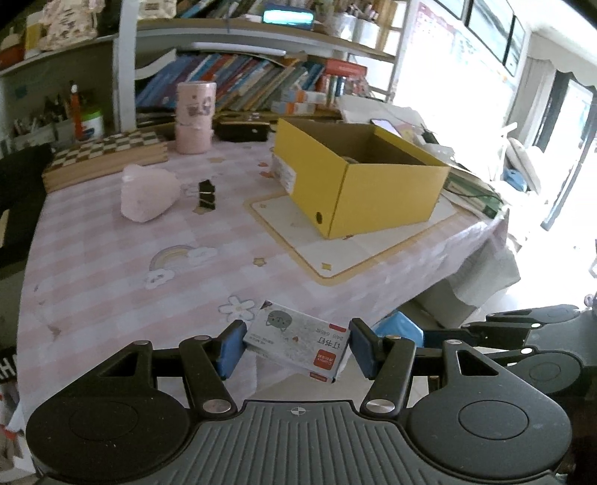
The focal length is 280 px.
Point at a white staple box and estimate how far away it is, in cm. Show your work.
Pixel: (299, 341)
Opposite edges: (250, 324), (342, 357)
Apparent size = sqrt((342 - 250)^2 + (357 - 324)^2) = 98 px
Physical size: about 5.1 cm
Depth = focal length * physical size / apparent size = 280 * 5.1 / 98 = 14.6 cm
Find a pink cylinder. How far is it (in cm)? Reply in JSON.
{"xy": [194, 116], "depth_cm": 50.3}
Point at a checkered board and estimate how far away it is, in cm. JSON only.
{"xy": [105, 157], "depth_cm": 42.4}
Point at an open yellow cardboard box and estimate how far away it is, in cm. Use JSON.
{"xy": [358, 175], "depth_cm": 33.5}
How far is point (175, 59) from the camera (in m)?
0.550
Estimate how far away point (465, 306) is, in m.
1.041
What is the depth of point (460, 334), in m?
0.182
